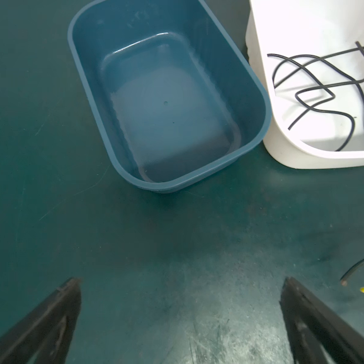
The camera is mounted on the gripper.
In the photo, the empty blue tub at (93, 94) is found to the left of the gripper.
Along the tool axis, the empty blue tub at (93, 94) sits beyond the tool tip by 16.7 cm.
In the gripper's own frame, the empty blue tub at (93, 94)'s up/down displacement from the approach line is 6.2 cm up.
